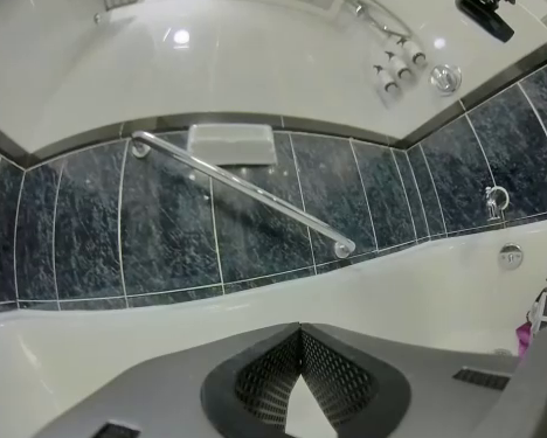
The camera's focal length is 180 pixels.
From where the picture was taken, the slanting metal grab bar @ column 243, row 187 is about 355 mm away.
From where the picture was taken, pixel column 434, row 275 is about 421 mm away.
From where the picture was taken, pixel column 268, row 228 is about 431 mm away.
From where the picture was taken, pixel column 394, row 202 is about 558 mm away.
